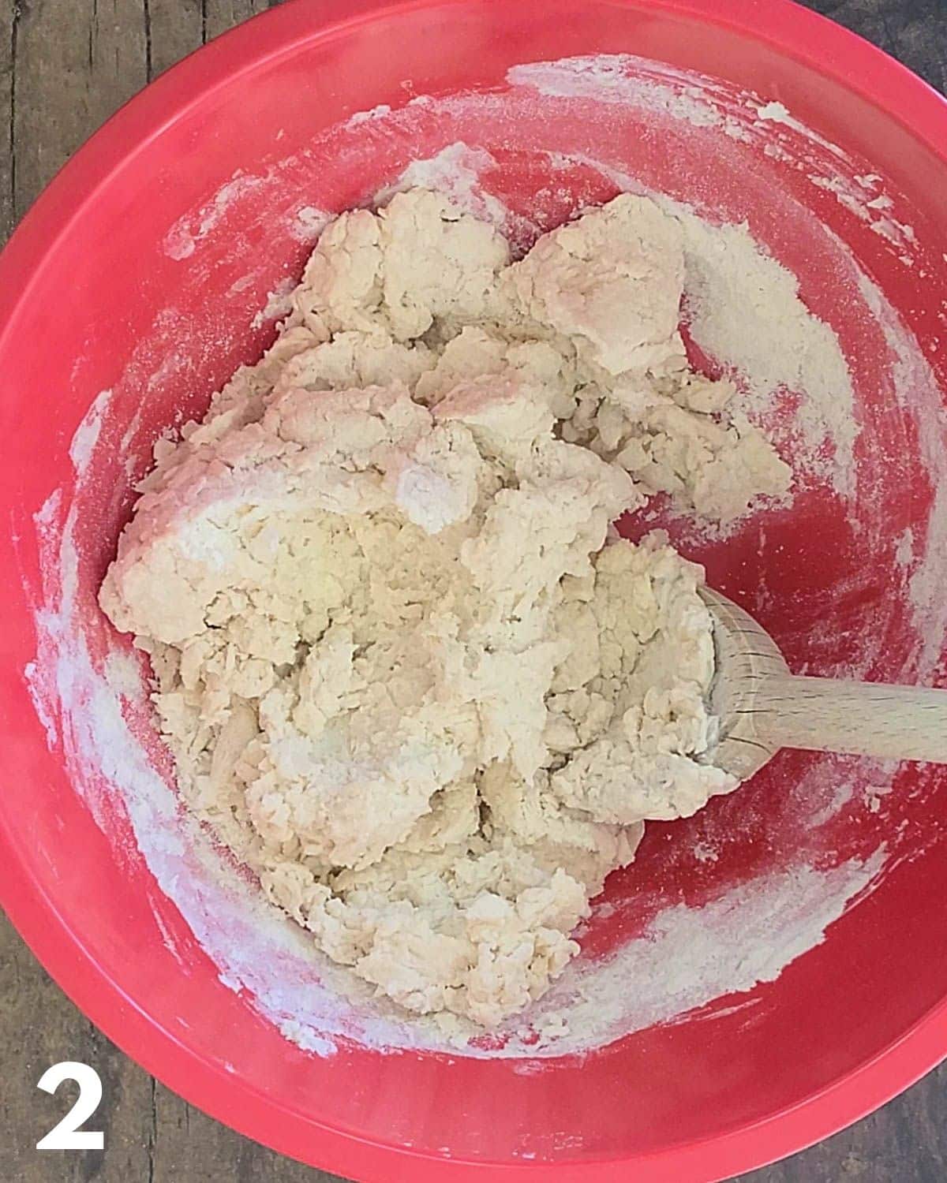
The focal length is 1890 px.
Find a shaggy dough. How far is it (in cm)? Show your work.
Location: (444, 591)
Edges: (385, 994), (497, 236)
Apparent span = √((497 - 385)² + (994 - 236)²) = 766 px
Physical span ≈ 18.0 cm
Distance from the camera = focal length · physical span / apparent span = 1890 · 18.0 / 766 = 44.4 cm
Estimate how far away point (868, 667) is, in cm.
46.4
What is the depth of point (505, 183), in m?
0.448
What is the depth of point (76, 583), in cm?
43.4
